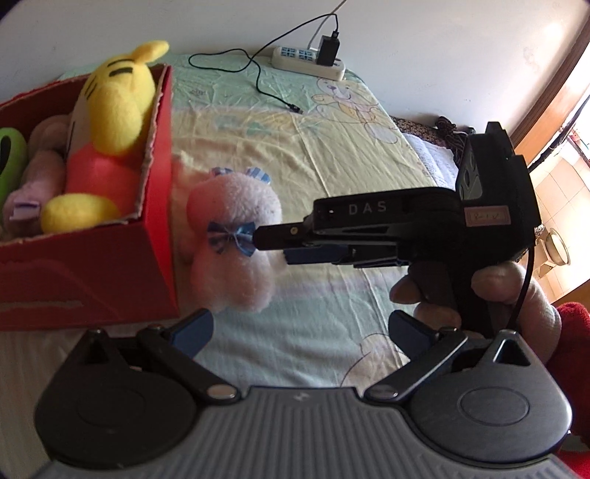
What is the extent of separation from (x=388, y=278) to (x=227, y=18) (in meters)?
0.617

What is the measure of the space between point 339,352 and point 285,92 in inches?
17.61

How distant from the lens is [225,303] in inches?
7.88

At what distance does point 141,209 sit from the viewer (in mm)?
105

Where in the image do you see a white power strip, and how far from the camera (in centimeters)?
[310, 61], 50.8 centimeters

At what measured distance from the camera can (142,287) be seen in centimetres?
14.5

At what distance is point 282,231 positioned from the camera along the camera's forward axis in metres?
0.180

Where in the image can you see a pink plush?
(41, 177)

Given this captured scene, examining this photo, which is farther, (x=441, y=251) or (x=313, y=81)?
(x=313, y=81)

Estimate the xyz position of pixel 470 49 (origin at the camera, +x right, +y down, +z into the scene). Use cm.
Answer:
(53.1, -62.2, 58.1)

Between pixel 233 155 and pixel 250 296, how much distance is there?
0.200 m

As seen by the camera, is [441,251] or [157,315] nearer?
[441,251]

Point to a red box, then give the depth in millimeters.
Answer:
(85, 265), 108 millimeters

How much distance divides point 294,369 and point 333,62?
58.4cm

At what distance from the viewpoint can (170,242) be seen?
0.226m

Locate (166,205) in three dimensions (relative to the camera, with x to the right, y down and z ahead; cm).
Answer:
(-11.2, -3.2, 20.3)

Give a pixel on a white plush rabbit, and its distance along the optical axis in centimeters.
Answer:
[232, 240], 20.1 centimeters

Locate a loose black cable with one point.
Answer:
[258, 86]

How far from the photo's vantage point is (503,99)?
76.8cm

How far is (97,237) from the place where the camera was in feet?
0.318

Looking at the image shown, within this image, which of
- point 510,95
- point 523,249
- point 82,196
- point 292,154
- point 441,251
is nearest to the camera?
point 82,196

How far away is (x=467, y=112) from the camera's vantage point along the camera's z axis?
0.821 meters

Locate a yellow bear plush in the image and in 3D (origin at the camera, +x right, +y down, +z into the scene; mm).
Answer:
(111,111), at (-107, -74, 111)
